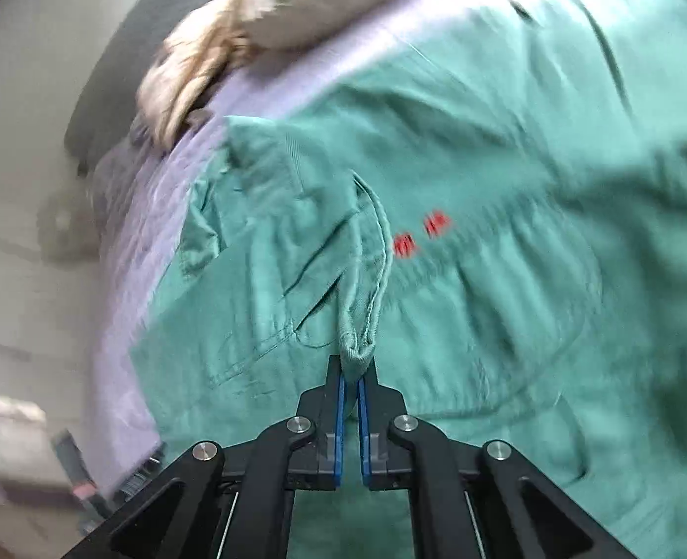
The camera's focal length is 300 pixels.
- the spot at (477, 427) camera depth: 9.9 cm.
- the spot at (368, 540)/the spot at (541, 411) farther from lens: The spot at (368, 540).
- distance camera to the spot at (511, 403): 9.4 cm.
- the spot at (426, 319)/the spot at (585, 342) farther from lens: The spot at (426, 319).
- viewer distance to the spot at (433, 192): 13.7 cm.
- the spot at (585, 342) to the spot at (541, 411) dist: 3.0 cm.
